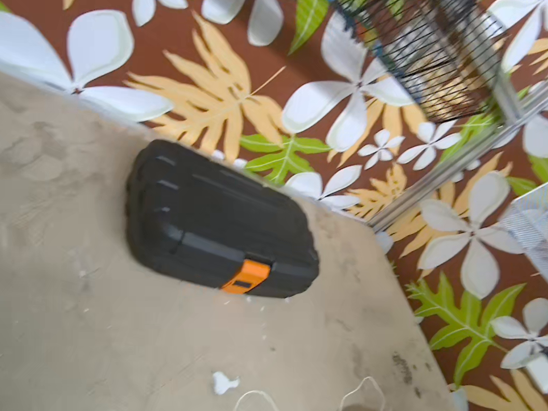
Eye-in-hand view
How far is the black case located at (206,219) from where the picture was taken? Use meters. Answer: roughly 0.352 m
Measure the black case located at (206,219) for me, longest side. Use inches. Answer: roughly 9.3 in
